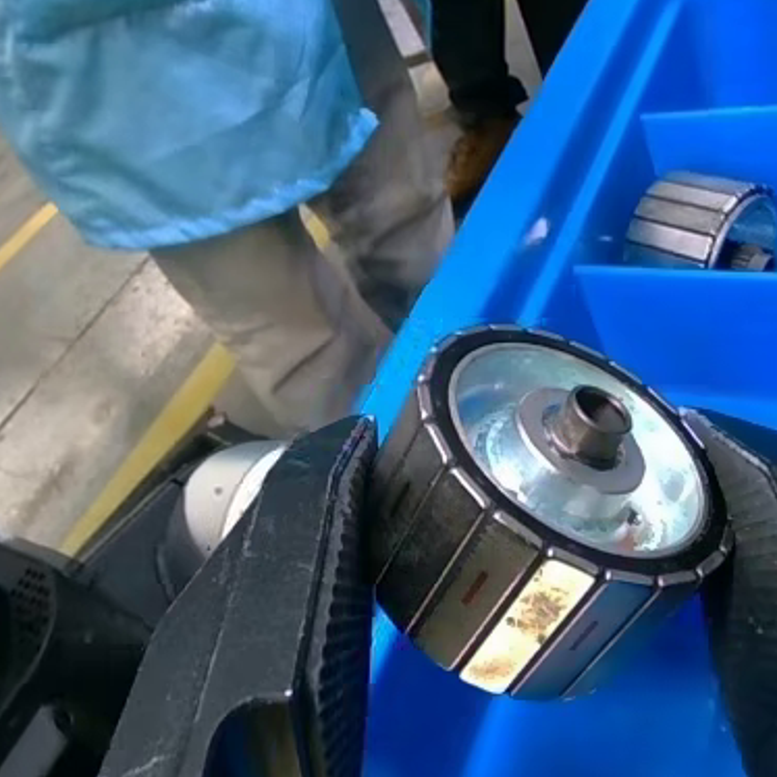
(1) Suppose the photo is turned upside down. Does the metal roller end up nearer the bottom than the light blue coat?
Solution: no
(2) If this shot were printed on clear film and looked at from the back, would the light blue coat appear on the left or right of the metal roller?
Solution: right
(3) Turn the picture a quarter turn counterclockwise: would the light blue coat be above or below the metal roller?
Solution: below
